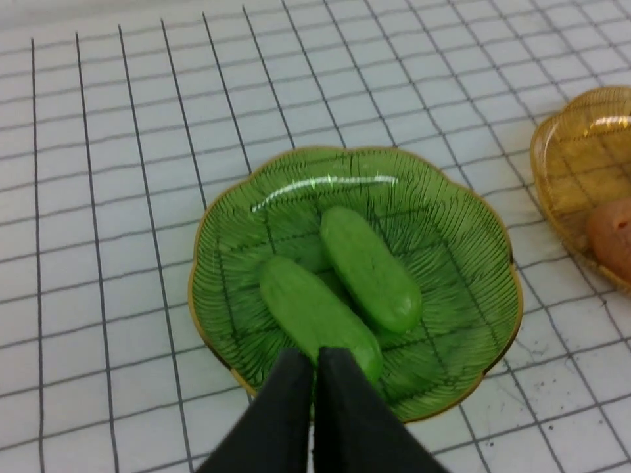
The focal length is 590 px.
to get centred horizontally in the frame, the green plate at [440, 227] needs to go left.
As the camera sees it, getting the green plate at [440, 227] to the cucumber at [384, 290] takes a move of 58 mm left, 47 mm down and 80 mm back.
